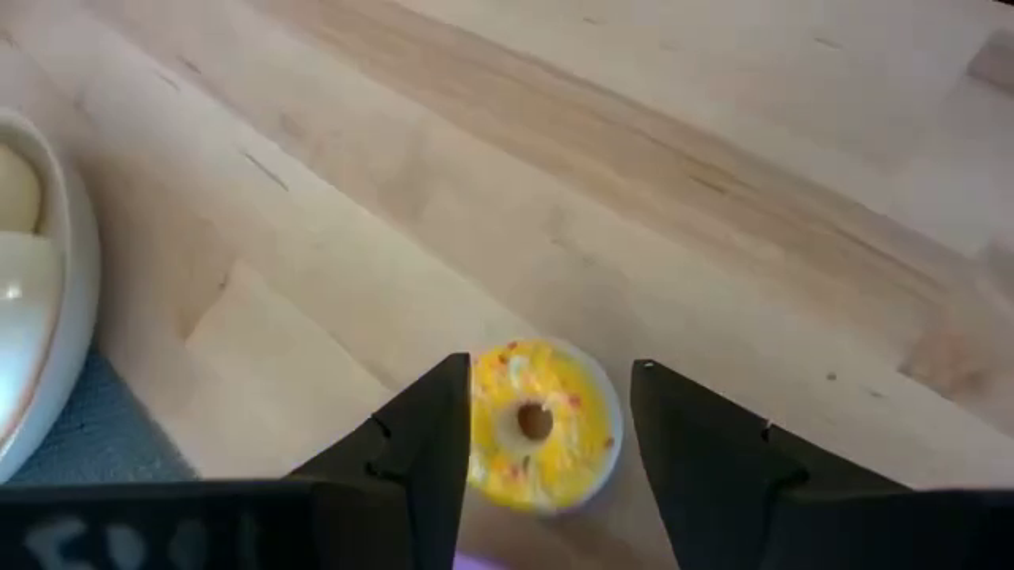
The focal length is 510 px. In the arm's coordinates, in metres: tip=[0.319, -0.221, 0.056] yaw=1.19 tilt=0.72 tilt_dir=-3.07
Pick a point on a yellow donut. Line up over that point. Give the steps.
Yellow donut: at (539, 426)
Spot straight below the gripper: (597, 393)
Offset right in the image: about -0.019 m
Offset up in the image: about -0.009 m
Image right, in the arm's axes = (cos(yaw), sin(yaw)) = (cos(1.19), sin(1.19)) = (0.372, 0.928)
Image up, in the arm's axes = (-sin(yaw), cos(yaw)) = (-0.928, 0.372)
Move = offset right * image right + offset up * image up = -0.019 * (0.372, 0.928) + (-0.009) * (-0.928, 0.372) = (0.001, -0.021) m
New position = tip + move = (0.319, -0.221) + (0.001, -0.021) = (0.320, -0.242) m
Length of the move = sqrt(0.001^2 + (-0.021)^2) = 0.021 m
Lined up before moving (within 0.02 m)? 0.021 >= 0.02, so no
